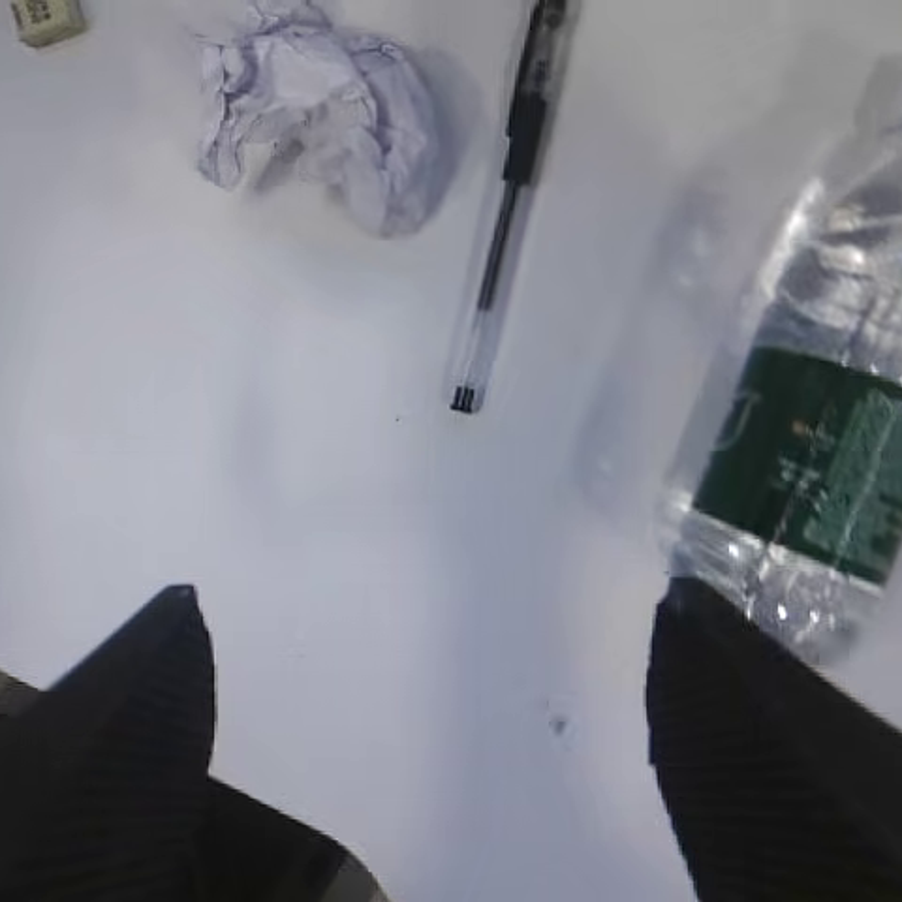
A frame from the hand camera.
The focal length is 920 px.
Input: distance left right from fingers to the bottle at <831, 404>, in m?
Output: right 0.118
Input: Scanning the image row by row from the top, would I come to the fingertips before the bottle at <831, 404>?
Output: no
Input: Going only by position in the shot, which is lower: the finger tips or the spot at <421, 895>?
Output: the spot at <421, 895>
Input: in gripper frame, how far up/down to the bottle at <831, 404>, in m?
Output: down 0.032
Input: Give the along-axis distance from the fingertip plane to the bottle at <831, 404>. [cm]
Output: 13.6
